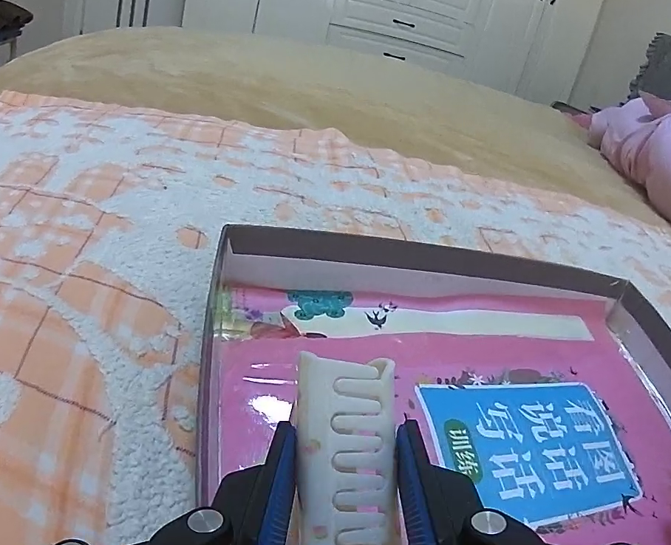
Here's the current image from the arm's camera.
Operator: How far does the camera sit from the spot at pixel x=99, y=89? No need to be exact. Say it as you would aloud.
Robot: five hundred thirty-three millimetres
Operator: Work out how far the spot at pixel x=52, y=149 is from the camera's viewpoint. No need to be exact. Say it as you would aloud.
Robot: three hundred forty-nine millimetres
Operator: what depth is the spot at pixel x=303, y=300 at
No need to be exact. Say it as you would aloud.
Robot: two hundred fifty-one millimetres
Operator: Quick one: depth of the spot at pixel x=399, y=30? No need to be exact. Say it as you would aloud.
Robot: two thousand two hundred seventy-two millimetres
Operator: does the camera sit more than 100 millimetres from the spot at pixel x=613, y=390
Robot: yes
Operator: Tell me the distance from the viewpoint to the spot at pixel x=332, y=161. No need to be exact. Say it as you would aloud.
Robot: four hundred twenty-seven millimetres
Operator: The spot at pixel x=99, y=89 from the spot at pixel x=128, y=368, distance? No need to be exact. Say it as you would aloud.
Robot: five hundred fifteen millimetres
